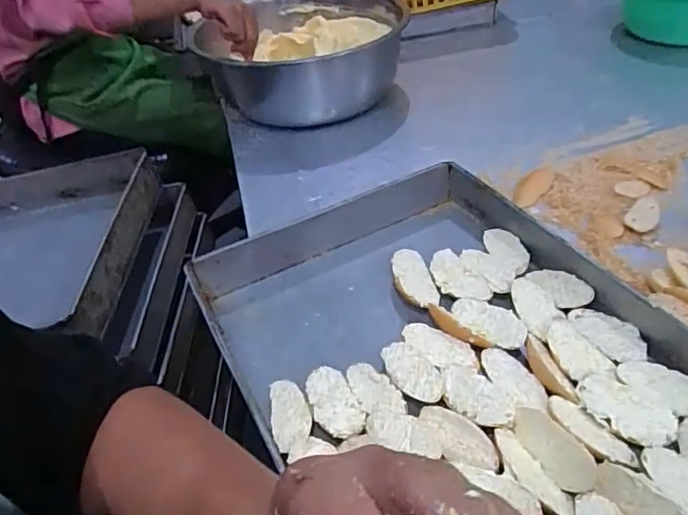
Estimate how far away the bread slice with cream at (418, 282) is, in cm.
62.8
